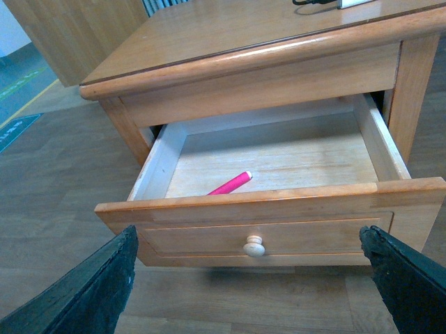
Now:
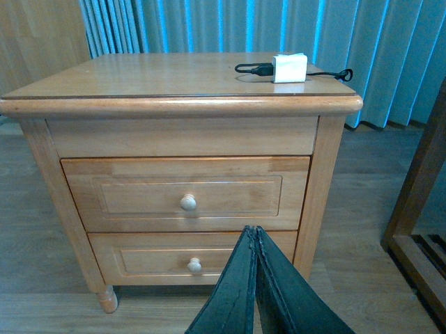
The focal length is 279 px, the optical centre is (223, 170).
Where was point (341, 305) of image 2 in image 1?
[434, 242]
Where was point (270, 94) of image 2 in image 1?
[336, 27]
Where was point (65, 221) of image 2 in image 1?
hidden
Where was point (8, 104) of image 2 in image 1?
[88, 88]
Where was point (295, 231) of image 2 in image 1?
hidden
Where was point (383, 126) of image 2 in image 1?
out of view
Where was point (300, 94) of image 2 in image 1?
[375, 20]
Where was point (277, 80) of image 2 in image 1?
[344, 4]
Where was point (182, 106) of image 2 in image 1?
[239, 60]
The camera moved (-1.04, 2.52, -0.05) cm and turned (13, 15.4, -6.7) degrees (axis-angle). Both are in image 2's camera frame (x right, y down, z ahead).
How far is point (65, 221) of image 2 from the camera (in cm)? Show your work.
Same point in image 1: hidden, so can't triangulate
Depth ≈ 47.3 cm
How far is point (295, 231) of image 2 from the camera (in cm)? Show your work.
Same point in image 1: hidden, so can't triangulate
Depth ≈ 49.2 cm
